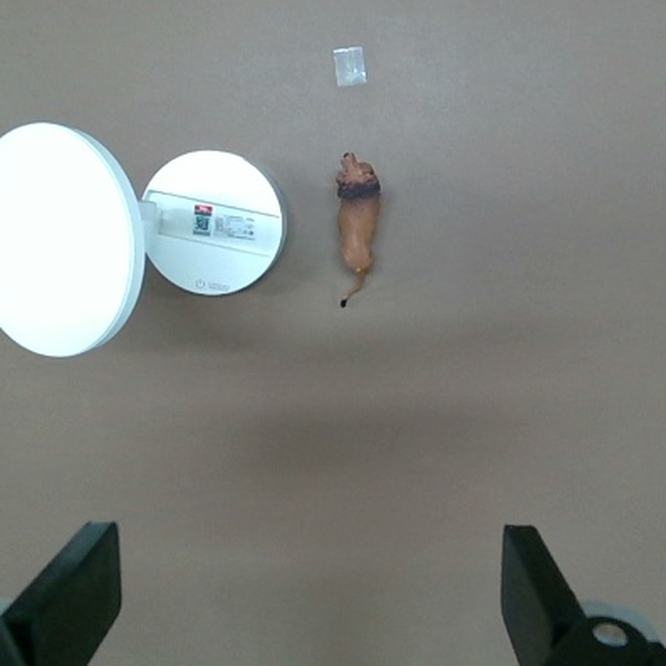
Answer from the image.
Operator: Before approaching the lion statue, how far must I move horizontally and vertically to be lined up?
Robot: 11 mm to the right and 84 mm up, then it's aligned.
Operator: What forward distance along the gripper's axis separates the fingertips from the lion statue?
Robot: Approximately 353 mm.
